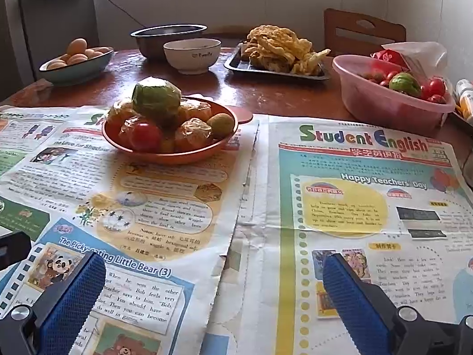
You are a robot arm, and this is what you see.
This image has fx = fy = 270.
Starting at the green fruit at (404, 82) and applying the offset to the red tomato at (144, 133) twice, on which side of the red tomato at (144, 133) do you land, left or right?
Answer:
left
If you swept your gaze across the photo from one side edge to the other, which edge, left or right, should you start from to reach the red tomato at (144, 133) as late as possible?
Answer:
right
